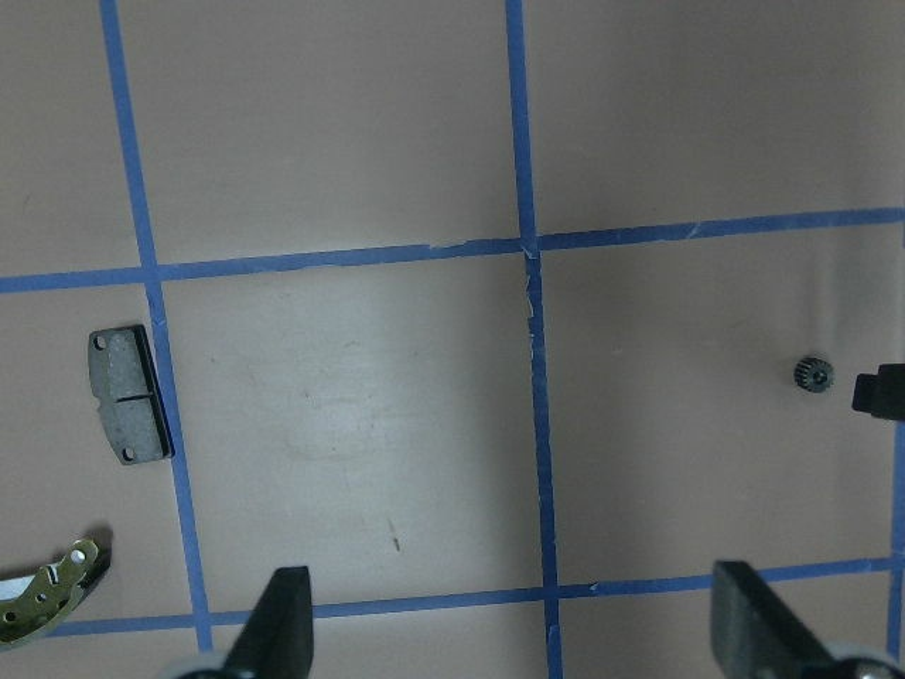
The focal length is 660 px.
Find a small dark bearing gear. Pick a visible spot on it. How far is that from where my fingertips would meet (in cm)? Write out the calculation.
Where the fingertips would meet: pixel (507, 577), depth ≈ 16.0 cm
Small dark bearing gear: pixel (815, 374), depth ≈ 42.7 cm
Forward = object depth - fingertip depth = 42.7 - 16.0 = 26.7 cm
Right of the fingertips ≈ 22.1 cm
Down from the fingertips ≈ -3.7 cm
Total distance = √(forward² + right² + down²) = √(26.7² + 22.1² + (-3.7)²) = 34.9 cm
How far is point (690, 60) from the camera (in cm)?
40.0
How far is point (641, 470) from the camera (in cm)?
44.2
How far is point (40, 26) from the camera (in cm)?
39.2
